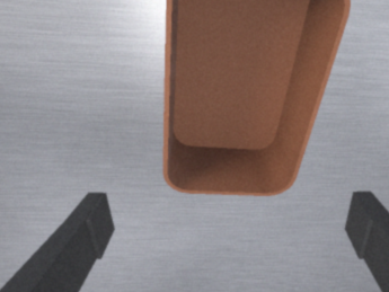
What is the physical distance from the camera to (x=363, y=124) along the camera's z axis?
0.320 meters

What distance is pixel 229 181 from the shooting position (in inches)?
11.55

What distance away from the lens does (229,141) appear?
33.3 cm

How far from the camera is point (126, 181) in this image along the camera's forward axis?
37.4cm

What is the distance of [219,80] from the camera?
29.0 cm

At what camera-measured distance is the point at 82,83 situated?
299mm

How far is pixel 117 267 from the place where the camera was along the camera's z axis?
478mm

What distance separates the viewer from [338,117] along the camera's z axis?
0.316 m

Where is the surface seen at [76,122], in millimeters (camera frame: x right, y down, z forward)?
(-126, -27, 325)

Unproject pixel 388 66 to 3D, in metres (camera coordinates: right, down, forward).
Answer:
(0.203, -0.082, 0.279)

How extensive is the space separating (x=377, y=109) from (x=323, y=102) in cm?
6.5

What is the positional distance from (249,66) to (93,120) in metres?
0.176
